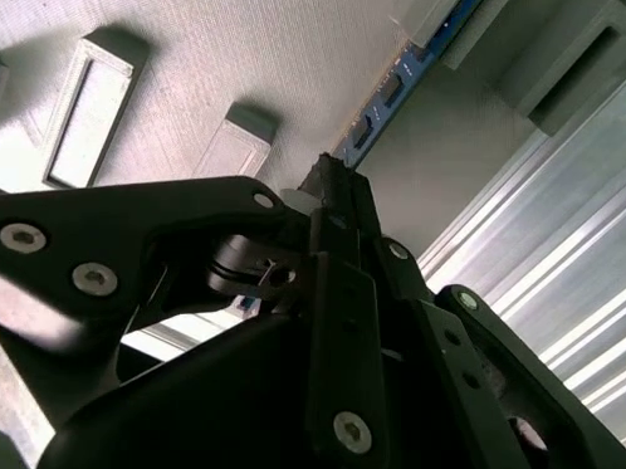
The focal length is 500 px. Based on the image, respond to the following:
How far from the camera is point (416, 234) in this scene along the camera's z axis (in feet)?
0.622

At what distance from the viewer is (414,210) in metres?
0.184

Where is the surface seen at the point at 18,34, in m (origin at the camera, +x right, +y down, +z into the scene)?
(-0.092, -0.062, 0.150)

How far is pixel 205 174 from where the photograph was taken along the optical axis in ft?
0.545

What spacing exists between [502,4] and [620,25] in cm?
3.1

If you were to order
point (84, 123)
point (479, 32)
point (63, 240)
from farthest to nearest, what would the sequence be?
point (84, 123) > point (479, 32) > point (63, 240)

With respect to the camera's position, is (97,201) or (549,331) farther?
(549,331)

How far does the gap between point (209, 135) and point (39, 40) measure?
0.059m

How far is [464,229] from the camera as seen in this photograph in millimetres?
194

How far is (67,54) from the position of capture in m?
0.153

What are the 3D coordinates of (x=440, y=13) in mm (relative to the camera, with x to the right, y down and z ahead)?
(32, -56, 125)

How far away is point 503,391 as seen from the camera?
11.1 centimetres

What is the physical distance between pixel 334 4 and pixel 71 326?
11.8 cm

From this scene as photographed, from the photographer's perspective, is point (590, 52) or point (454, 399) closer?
point (454, 399)

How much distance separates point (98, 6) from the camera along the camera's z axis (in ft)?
0.477

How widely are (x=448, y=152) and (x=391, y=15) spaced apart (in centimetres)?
5.0

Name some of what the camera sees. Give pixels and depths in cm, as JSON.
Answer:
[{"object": "grey holder", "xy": [235, 151], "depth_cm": 15.9}, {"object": "ram", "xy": [392, 88], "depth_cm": 14.6}]

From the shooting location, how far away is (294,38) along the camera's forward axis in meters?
0.151
